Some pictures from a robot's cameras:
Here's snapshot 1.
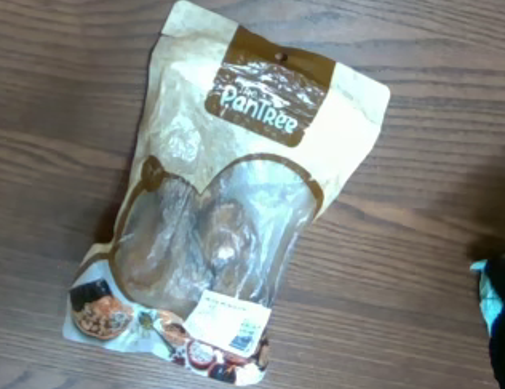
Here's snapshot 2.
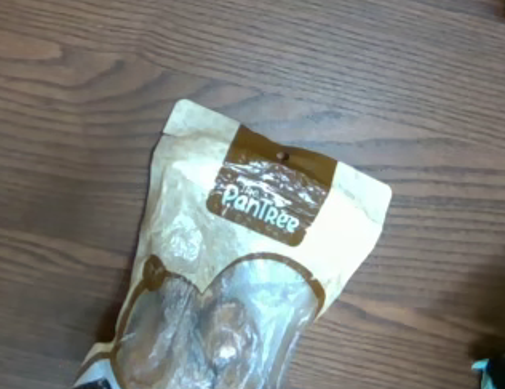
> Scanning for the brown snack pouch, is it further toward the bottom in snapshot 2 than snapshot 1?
yes
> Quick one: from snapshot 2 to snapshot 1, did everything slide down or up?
up
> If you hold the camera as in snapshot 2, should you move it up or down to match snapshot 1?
down
